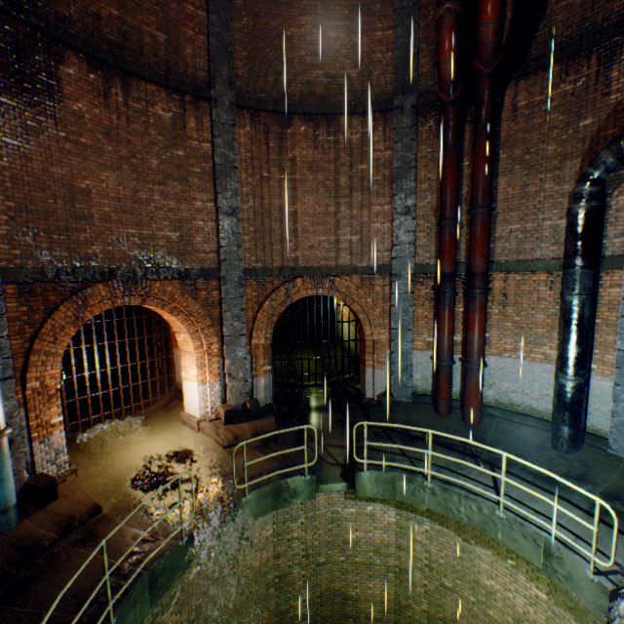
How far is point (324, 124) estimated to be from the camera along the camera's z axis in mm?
9875

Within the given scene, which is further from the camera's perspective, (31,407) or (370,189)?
(370,189)

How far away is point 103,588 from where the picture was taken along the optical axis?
4758 millimetres

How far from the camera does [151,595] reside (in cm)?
511

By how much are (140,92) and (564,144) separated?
1056 centimetres

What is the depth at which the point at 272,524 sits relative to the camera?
7.60 m

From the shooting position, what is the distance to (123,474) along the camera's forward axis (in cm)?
785

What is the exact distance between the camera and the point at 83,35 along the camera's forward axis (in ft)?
22.7

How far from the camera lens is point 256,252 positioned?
990cm

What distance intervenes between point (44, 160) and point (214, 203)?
12.6 feet

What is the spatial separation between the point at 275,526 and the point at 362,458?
8.77ft

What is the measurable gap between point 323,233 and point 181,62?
19.5 ft

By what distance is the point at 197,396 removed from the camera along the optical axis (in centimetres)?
953

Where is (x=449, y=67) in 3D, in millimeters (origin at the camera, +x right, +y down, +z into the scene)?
(3118, -5519, 7051)

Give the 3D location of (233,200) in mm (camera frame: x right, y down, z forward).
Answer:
(-2333, -3318, 9273)

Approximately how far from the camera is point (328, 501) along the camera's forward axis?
7.96 meters

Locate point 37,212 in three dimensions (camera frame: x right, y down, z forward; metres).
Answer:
(-5.63, -2.05, 6.39)

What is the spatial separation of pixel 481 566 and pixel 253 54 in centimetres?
1443

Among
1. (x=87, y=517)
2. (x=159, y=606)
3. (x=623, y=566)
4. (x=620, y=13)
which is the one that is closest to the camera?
(x=623, y=566)

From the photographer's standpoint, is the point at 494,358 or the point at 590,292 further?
the point at 494,358

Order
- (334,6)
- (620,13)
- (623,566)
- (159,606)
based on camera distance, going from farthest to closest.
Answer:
(334,6) > (620,13) > (159,606) > (623,566)

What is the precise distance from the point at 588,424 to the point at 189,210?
11799 millimetres

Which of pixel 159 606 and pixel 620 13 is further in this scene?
pixel 620 13
